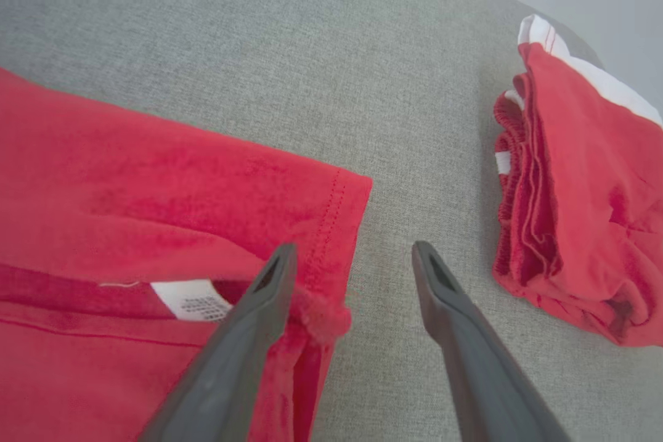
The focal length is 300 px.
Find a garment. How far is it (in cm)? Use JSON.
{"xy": [581, 143], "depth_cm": 16.0}
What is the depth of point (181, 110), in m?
0.15
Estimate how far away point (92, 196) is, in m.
0.13
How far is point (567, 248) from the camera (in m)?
0.13
